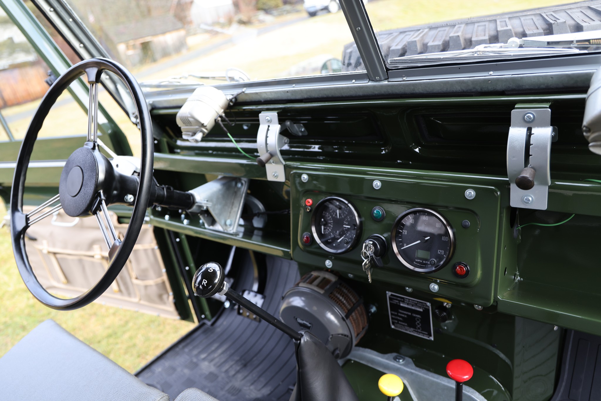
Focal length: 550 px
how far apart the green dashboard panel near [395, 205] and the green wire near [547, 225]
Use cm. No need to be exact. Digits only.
24

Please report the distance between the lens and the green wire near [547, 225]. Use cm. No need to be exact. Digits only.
87

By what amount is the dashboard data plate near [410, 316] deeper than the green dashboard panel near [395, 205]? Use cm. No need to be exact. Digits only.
19

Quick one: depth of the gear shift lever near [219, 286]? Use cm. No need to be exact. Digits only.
76

